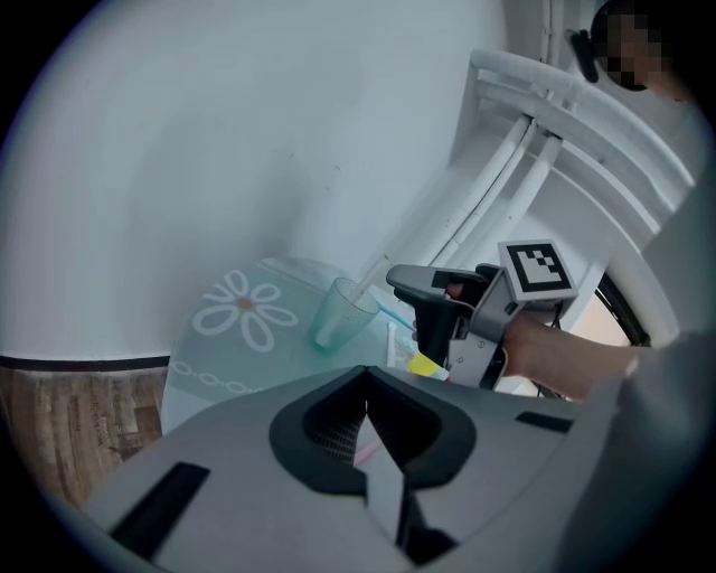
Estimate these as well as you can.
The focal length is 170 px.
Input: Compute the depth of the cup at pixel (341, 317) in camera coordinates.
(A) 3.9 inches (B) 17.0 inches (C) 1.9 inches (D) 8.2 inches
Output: (D)
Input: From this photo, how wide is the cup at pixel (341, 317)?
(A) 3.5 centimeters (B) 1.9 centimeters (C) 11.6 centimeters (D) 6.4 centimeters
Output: (D)
